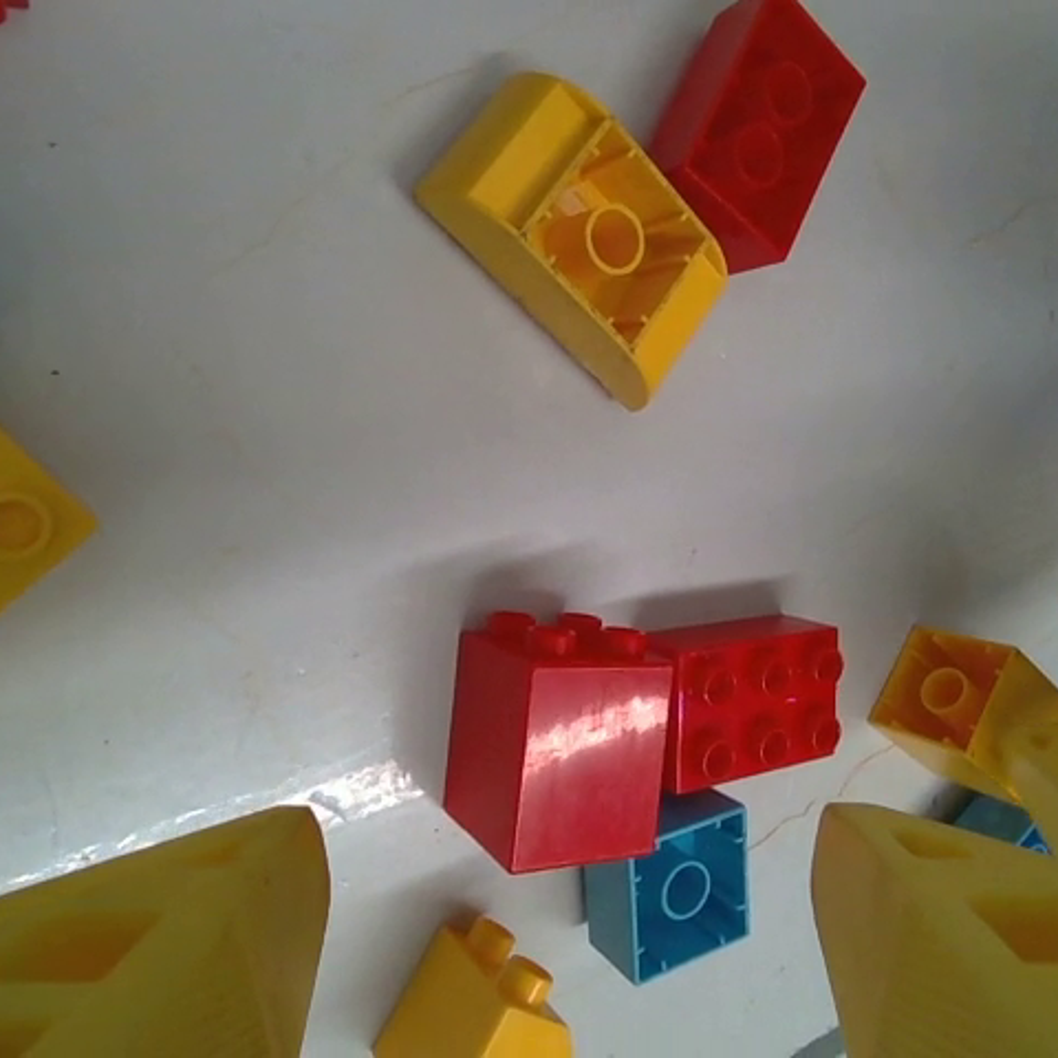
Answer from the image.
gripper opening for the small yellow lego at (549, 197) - 4 centimeters
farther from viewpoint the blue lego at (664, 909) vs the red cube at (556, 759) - The blue lego
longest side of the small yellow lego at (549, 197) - 6 centimeters
